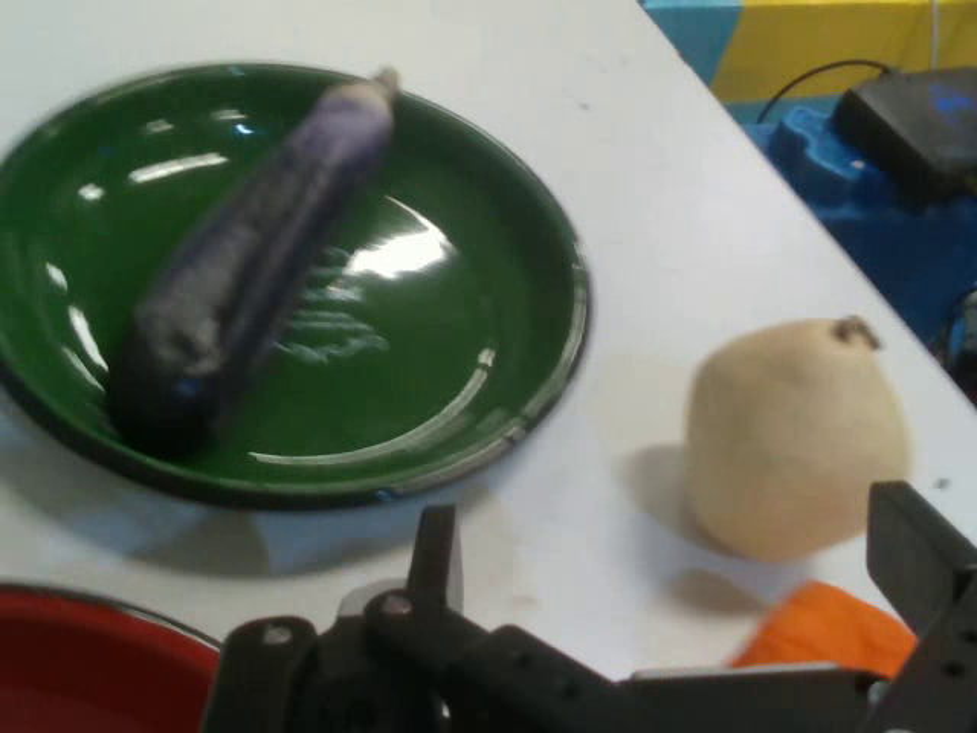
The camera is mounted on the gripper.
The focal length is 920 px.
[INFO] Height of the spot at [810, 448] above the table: 7.0 centimeters
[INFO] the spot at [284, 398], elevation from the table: 0.0 centimeters
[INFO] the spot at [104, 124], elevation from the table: 2.3 centimeters
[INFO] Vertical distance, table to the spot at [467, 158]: 2.6 centimeters
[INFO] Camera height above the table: 27.4 centimeters
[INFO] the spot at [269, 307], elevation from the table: 2.5 centimeters
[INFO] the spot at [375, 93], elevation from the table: 4.0 centimeters
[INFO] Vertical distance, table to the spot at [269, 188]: 3.7 centimeters
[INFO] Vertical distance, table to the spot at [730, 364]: 6.3 centimeters
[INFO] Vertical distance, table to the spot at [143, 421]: 2.4 centimeters
